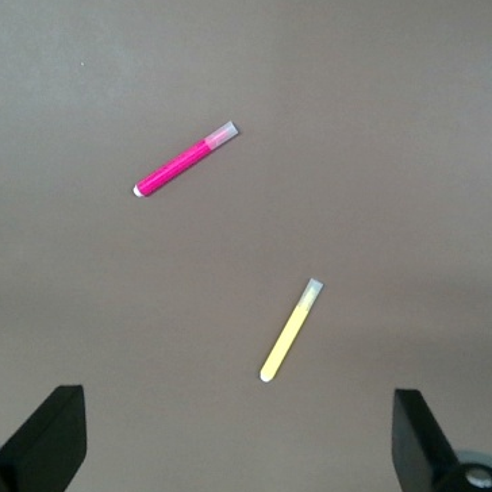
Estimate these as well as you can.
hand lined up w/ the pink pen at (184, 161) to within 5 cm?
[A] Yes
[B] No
B
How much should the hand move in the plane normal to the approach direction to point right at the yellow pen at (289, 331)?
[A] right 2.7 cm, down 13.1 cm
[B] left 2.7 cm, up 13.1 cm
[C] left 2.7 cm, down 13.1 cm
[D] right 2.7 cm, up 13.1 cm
A
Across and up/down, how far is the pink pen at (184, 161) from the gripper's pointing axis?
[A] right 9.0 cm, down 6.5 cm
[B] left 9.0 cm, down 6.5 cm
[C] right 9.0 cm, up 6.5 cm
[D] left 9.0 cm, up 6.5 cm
D
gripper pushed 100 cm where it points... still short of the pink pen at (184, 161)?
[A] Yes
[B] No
B
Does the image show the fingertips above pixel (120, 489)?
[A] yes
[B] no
A
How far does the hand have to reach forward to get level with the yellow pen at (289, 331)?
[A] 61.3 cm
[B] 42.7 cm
B
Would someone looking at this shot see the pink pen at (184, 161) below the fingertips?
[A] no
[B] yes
A
